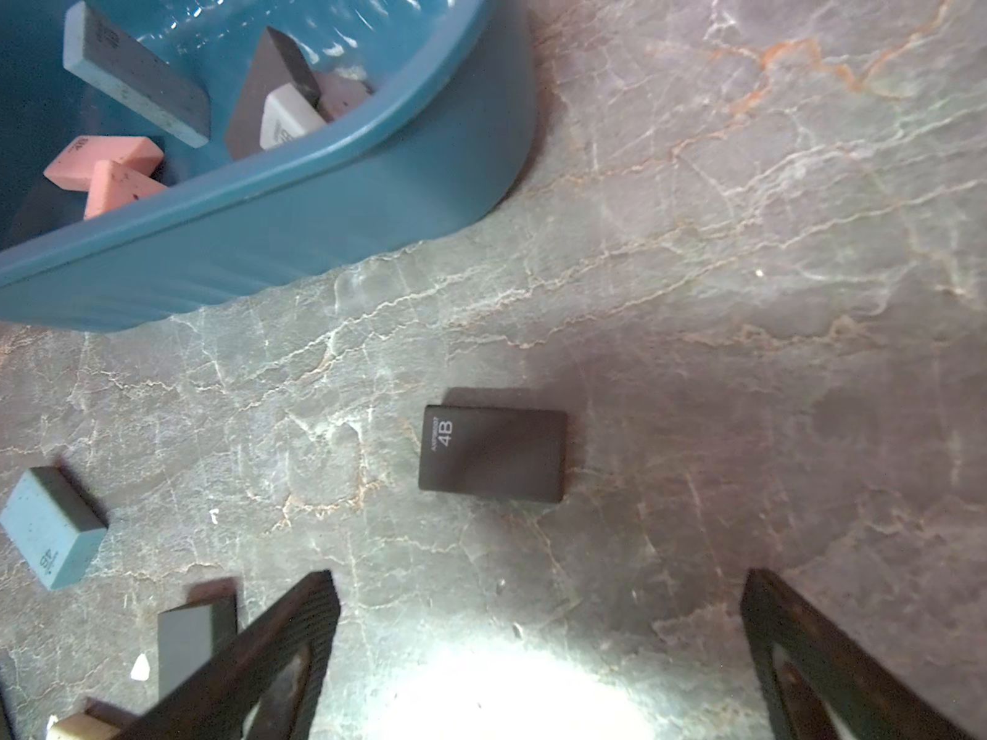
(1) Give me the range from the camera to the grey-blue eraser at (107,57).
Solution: The grey-blue eraser at (107,57) sits about 6.0 in away.
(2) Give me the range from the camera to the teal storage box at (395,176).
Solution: The teal storage box at (395,176) sits about 3.9 in away.
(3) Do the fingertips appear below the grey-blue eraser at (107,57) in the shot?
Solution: Yes.
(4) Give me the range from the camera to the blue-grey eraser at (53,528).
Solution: The blue-grey eraser at (53,528) sits about 6.5 in away.
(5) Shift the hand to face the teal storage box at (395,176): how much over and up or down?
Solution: Shift 1.4 in left and 3.2 in up.
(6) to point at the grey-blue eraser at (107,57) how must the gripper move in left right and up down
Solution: Slide 6.3 in left and 4.5 in up.
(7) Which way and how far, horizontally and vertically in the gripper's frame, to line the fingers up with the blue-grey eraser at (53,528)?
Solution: The in-plane displacement from the gripper axis to the blue-grey eraser at (53,528) amounts to 7.6 in left and 1.6 in down.
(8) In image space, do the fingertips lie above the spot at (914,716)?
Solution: Yes.
